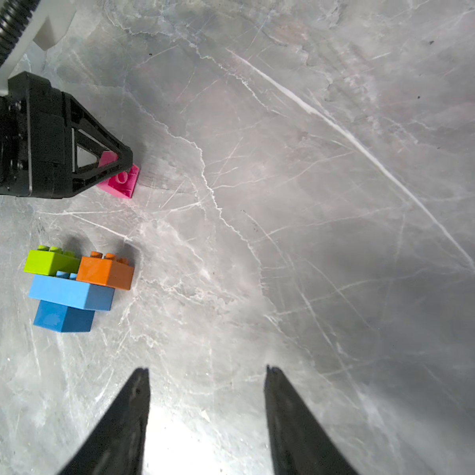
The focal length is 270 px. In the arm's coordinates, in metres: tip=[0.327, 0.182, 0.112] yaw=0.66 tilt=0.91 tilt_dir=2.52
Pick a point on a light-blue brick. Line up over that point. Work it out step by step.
Light-blue brick: pixel (70, 293)
Going straight down, the gripper lands at: (251, 367)
Error right in the picture ≈ -0.137 m
Error up in the picture ≈ 0.048 m
Picture right, in the arm's axes = (cos(yaw), sin(yaw)) = (cos(0.66), sin(0.66)) = (0.790, 0.613)
Picture up, in the arm's axes = (-sin(yaw), cos(yaw)) = (-0.613, 0.790)
Move = error right × picture right + error up × picture up = -0.137 × (0.790, 0.613) + 0.048 × (-0.613, 0.790) = (-0.138, -0.046) m
Target = tip + move = (0.327, 0.182) + (-0.138, -0.046) = (0.189, 0.136) m
Length of the move = √((-0.138)² + (-0.046)²) = 0.145 m
Already lined up (within 0.02 m)? 0.145 ≥ 0.02, so no
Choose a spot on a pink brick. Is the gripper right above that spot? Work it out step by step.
Pink brick: pixel (122, 183)
Going straight down, the gripper lands at: (251, 367)
Error right in the picture ≈ -0.110 m
Error up in the picture ≈ 0.146 m
Picture right, in the arm's axes = (cos(yaw), sin(yaw)) = (cos(0.66), sin(0.66)) = (0.790, 0.613)
Picture up, in the arm's axes = (-sin(yaw), cos(yaw)) = (-0.613, 0.790)
Move = error right × picture right + error up × picture up = -0.110 × (0.790, 0.613) + 0.146 × (-0.613, 0.790) = (-0.176, 0.048) m
Target = tip + move = (0.327, 0.182) + (-0.176, 0.048) = (0.151, 0.230) m
Length of the move = √((-0.176)² + 0.048²) = 0.182 m
Lined up (within 0.02 m)? 0.182 ≥ 0.02, so no
